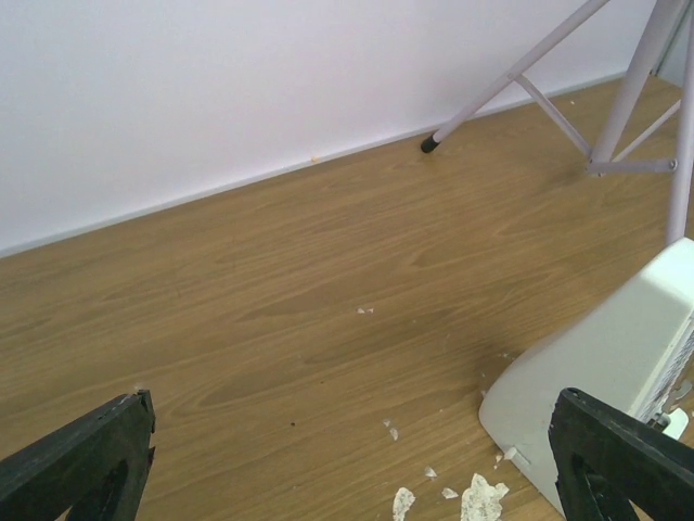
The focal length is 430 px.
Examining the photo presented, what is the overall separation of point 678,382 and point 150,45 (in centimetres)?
53.2

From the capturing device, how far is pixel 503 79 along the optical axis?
1.550 ft

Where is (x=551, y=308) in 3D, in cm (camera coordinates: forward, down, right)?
(40.9, 4.2, 19.9)

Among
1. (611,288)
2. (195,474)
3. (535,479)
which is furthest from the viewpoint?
(611,288)

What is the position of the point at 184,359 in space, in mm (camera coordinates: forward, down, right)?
(400, 89, -151)

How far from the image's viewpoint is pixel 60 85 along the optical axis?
43.7 cm

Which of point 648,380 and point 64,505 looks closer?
point 64,505

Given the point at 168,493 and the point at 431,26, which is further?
the point at 431,26

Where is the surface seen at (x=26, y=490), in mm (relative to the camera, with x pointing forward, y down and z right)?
(61, 32, -46)

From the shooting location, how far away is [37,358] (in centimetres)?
41.2

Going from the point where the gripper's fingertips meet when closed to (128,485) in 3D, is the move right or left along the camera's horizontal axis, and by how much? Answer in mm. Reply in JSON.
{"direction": "left", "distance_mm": 45}

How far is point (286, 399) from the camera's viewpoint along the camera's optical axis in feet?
1.199

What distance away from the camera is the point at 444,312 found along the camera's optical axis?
1.362 feet

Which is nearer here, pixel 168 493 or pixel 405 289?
pixel 168 493

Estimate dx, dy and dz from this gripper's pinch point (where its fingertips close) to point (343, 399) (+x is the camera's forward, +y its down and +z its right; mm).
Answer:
(267, 81, -3)

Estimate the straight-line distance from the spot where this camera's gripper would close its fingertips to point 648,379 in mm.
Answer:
181

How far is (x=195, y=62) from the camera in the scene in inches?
18.57

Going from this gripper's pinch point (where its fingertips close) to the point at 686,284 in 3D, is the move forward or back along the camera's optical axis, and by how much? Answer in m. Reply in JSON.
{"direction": "forward", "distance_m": 0.084}

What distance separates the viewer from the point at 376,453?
13.01 inches

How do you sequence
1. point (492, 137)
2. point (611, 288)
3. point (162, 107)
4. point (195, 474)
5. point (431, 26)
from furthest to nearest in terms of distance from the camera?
point (492, 137) → point (431, 26) → point (162, 107) → point (611, 288) → point (195, 474)

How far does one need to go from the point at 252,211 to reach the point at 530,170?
14.39 inches

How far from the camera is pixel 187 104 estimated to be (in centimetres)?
49.9

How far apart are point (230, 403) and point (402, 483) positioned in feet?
0.517

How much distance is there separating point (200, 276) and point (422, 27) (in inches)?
16.50

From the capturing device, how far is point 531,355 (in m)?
0.266

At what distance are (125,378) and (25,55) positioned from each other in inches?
12.89

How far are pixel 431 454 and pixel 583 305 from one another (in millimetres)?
212
